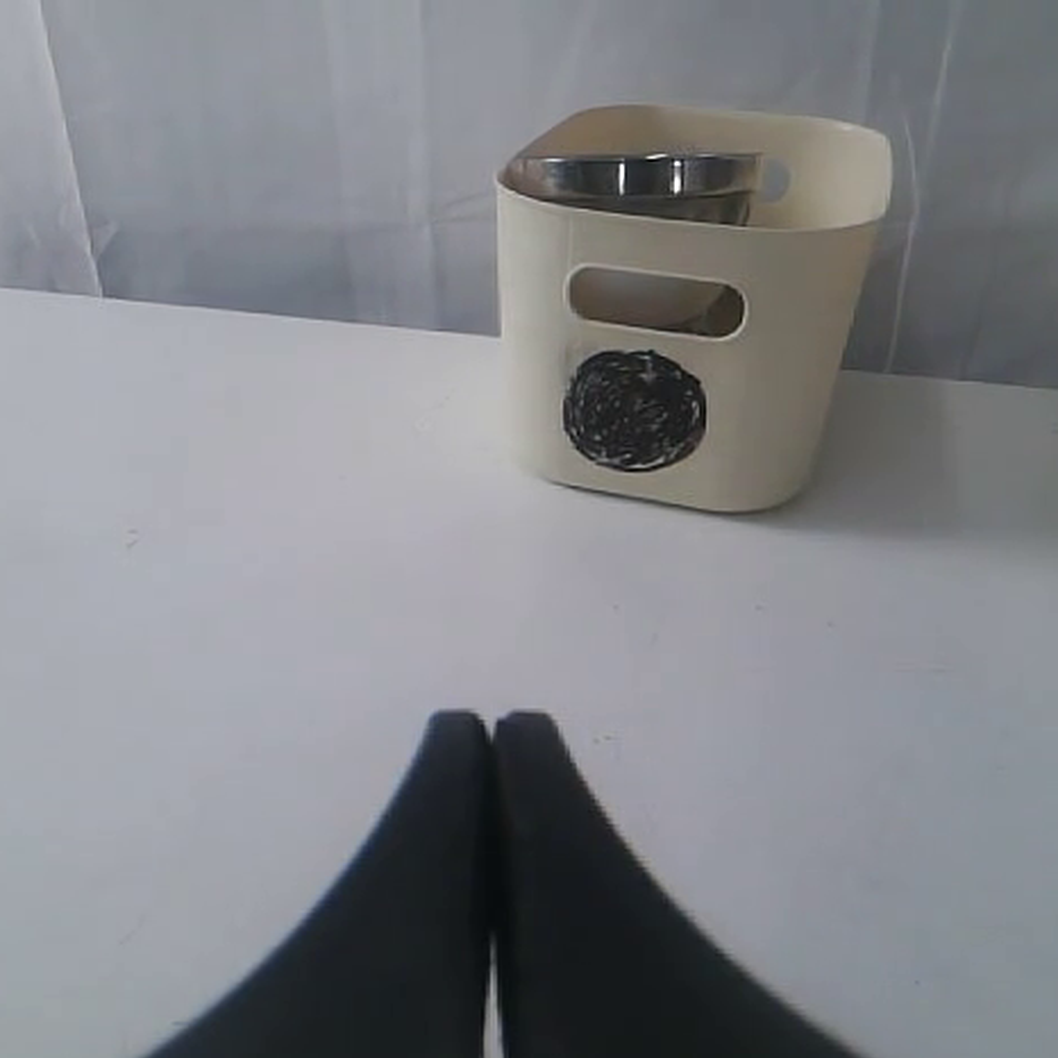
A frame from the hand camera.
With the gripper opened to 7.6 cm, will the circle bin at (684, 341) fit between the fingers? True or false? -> false
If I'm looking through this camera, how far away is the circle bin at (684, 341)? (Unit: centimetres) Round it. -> 55
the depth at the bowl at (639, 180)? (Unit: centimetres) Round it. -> 69
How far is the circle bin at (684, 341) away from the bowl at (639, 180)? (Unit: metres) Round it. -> 0.18
